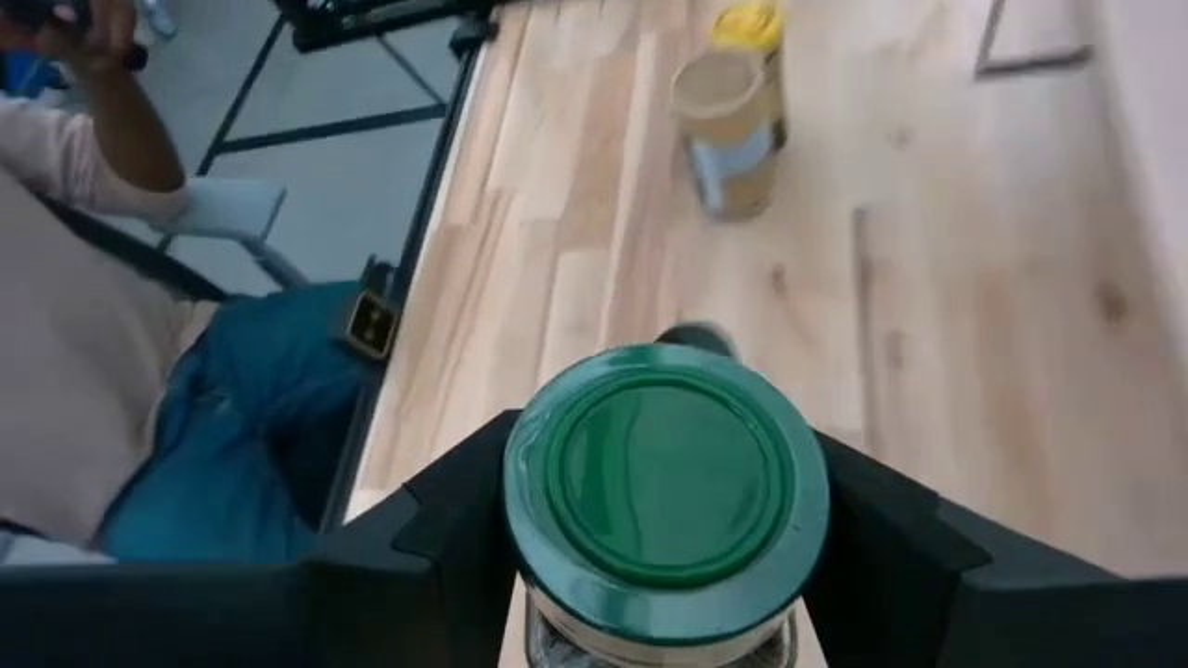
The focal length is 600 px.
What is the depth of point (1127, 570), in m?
0.294
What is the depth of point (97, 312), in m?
0.762
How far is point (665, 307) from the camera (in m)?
0.444
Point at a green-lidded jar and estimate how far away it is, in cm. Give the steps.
Pixel: (665, 483)
Edge pixels: (505, 504), (826, 504)
Apparent size = 826 - 505 = 321 px
Real size ~ 4.1 cm
Depth = focal length * real size / apparent size = 600 * 4.1 / 321 = 7.7 cm
